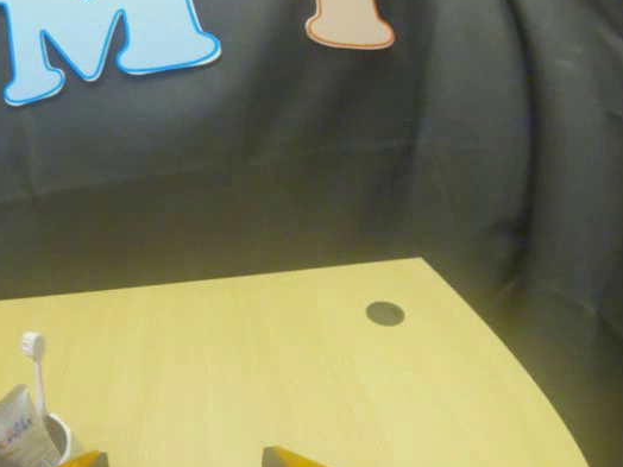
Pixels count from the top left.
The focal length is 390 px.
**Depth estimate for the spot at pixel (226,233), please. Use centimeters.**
63 cm

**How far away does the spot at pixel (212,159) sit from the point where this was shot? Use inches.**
23 in

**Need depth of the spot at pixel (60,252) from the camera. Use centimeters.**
57 cm

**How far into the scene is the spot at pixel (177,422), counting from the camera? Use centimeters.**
31 cm

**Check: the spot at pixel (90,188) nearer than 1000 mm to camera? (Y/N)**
Y

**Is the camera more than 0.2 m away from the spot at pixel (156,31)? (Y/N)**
Y

